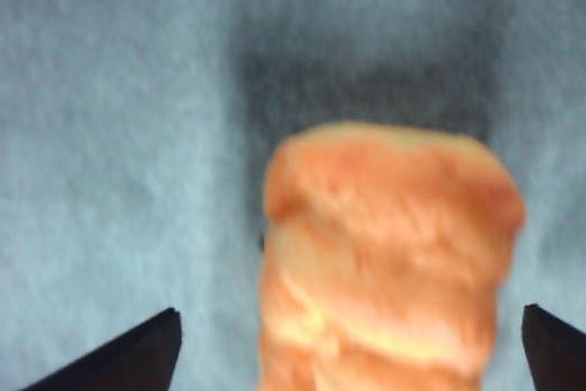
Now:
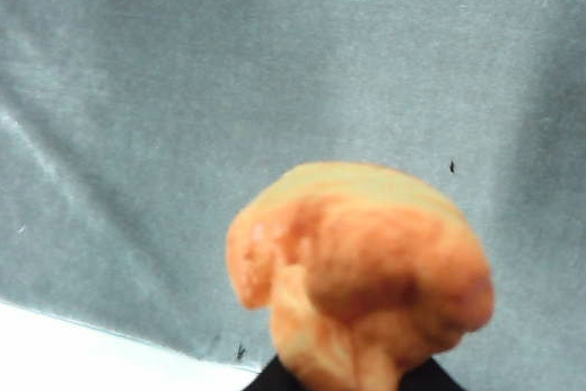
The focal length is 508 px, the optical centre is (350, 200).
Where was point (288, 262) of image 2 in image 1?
moved
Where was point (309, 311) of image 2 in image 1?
moved
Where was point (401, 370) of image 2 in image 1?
on the gripper
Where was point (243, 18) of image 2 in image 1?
out of view
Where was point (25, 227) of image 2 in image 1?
out of view
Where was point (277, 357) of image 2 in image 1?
on the gripper
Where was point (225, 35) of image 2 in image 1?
out of view
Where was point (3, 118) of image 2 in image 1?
out of view
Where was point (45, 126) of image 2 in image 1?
out of view
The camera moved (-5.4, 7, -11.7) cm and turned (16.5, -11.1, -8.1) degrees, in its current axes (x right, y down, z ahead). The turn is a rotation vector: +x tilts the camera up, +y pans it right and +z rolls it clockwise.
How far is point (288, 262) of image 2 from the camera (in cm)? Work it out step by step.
Match in image 1: it moved, so can't triangulate
Depth by eye ≈ 8.6 cm
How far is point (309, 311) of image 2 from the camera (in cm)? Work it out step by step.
Match in image 1: it moved, so can't triangulate
Depth by eye ≈ 8.2 cm
